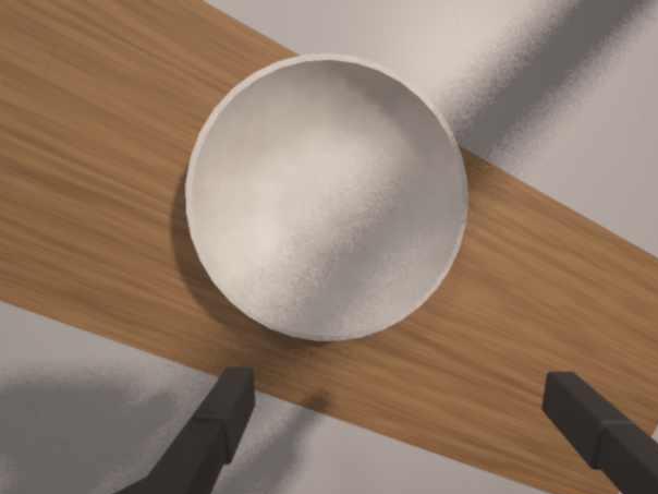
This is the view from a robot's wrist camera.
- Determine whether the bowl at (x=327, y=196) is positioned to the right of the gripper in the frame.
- No
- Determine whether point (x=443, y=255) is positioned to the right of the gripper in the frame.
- Yes
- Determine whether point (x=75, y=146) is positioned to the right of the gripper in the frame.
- No
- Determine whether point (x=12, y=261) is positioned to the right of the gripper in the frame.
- No
